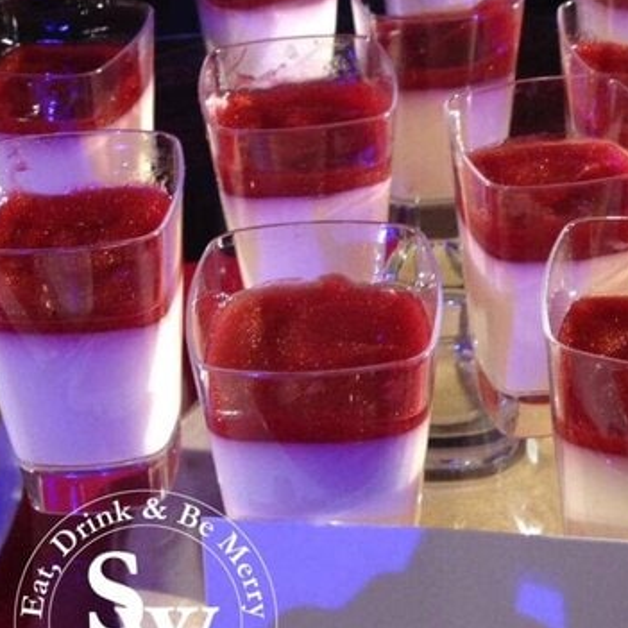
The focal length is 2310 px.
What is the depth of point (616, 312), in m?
0.419
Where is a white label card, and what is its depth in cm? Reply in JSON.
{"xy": [534, 619], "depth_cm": 38.0}
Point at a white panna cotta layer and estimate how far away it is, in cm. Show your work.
Location: (324, 478)
Endpoints: (217, 478), (421, 478)
Apparent size = 421 − 217 = 204 px
Real size ≈ 3.6 cm
Distance = focal length × real size / apparent size = 2310 × 3.6 / 204 = 40.8 cm
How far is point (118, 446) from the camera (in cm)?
44.2
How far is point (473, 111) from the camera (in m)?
0.477
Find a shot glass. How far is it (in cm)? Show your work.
Location: (528, 210)
Endpoints: (489, 414), (575, 74)
Apparent size = √((575 − 489)² + (414 − 74)²) = 351 px
Real size ≈ 7.0 cm
Distance = focal length × real size / apparent size = 2310 × 7.0 / 351 = 46.1 cm
